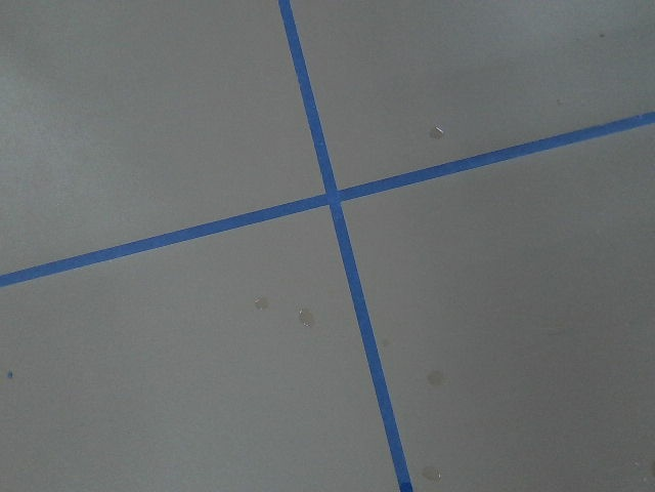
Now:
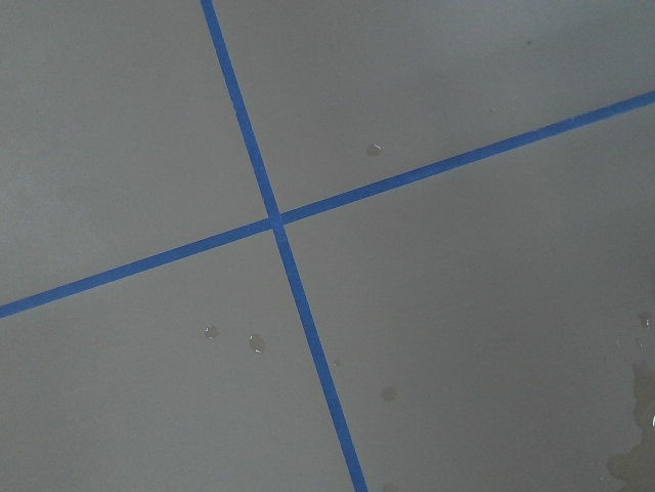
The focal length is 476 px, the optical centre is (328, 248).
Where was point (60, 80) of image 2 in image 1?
[127, 41]
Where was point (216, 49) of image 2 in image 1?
[284, 21]
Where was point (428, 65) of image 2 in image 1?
[498, 51]
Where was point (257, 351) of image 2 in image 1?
[306, 325]
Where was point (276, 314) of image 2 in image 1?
[328, 290]
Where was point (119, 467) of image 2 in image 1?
[162, 429]
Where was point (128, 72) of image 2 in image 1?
[194, 38]
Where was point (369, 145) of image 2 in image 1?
[433, 127]
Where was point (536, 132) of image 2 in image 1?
[603, 127]
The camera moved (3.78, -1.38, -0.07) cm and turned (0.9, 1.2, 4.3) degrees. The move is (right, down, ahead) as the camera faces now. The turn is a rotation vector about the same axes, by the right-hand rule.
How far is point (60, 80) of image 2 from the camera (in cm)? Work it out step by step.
Match in image 1: (127, 41)
Lens distortion: small
Corrected for the turn = (127, 41) rotated by (-0.9, -1.2, -4.3) degrees = (102, 64)
Disparity in x = 102 - 60 = 42 px
Pixels from centre = 102 - 328 = -226 px
Depth = (focal length * move right - pixels from centre * move ahead) / disparity = (476 * 3.78 - (-226) * (-0.07)) / 42 = (1799.28 - 15.82) / 42 = 1783.46 / 42 = 42.5 cm
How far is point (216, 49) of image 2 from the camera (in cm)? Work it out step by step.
Match in image 1: (284, 21)
Lens distortion: small
Corrected for the turn = (284, 21) rotated by (-0.9, -1.2, -4.3) degrees = (258, 34)
Disparity in x = 258 - 216 = 42 px
Pixels from centre = 258 - 328 = -70 px
Depth = (focal length * move right - pixels from centre * move ahead) / disparity = (476 * 3.78 - (-70) * (-0.07)) / 42 = (1799.28 - 4.9) / 42 = 1794.38 / 42 = 42.7 cm
